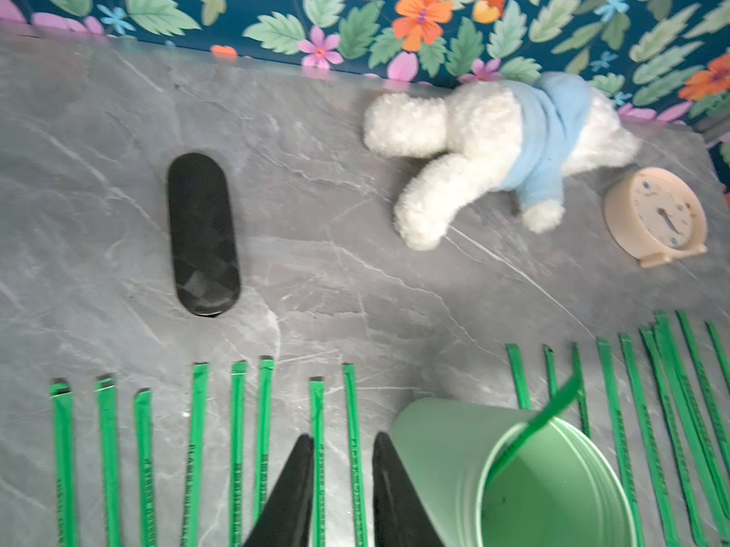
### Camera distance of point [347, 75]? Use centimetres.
Maybe 43.8 cm.

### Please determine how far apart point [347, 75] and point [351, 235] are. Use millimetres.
That's roughly 234 mm.

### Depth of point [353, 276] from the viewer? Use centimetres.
Its depth is about 35.1 cm.

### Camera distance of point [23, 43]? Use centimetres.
I'd estimate 33.6 cm.

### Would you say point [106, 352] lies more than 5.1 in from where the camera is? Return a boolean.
true

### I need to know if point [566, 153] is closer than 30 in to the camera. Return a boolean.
true

